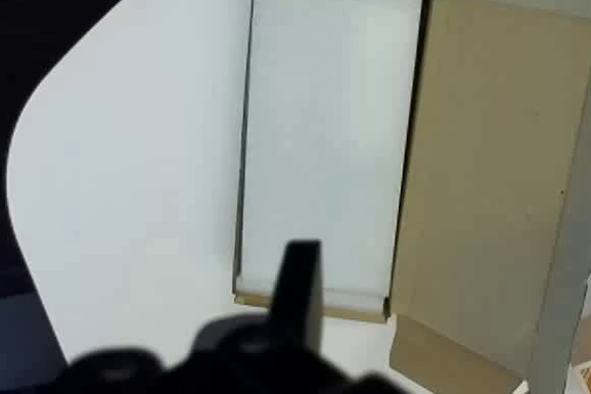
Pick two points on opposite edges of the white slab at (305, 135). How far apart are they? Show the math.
Real span ≈ 12.0 cm
Opposite edges: (241, 127), (405, 149)
Span in the image = √((405 − 241)² + (149 − 127)²) = 165 px
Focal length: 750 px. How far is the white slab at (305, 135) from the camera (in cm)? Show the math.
Distance from the camera = focal length × real span ÷ span in the image = 750 × 12.0 ÷ 165 = 54.5 cm
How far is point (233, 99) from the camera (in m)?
0.581
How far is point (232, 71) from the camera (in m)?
0.575
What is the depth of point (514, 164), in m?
0.474
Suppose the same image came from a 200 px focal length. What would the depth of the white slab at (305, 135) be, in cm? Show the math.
Distance from the camera = focal length × real span ÷ span in the image = 200 × 12.0 ÷ 165 = 14.5 cm
